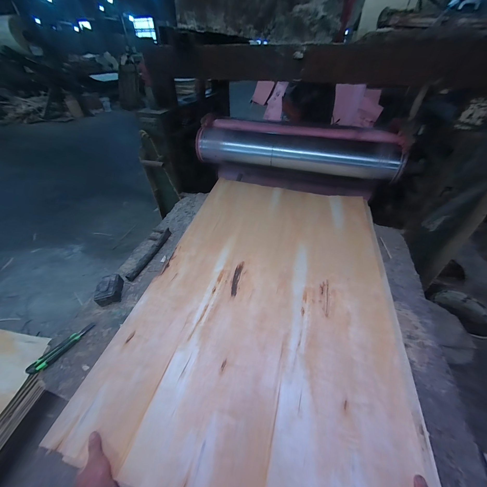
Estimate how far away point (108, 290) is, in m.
0.775
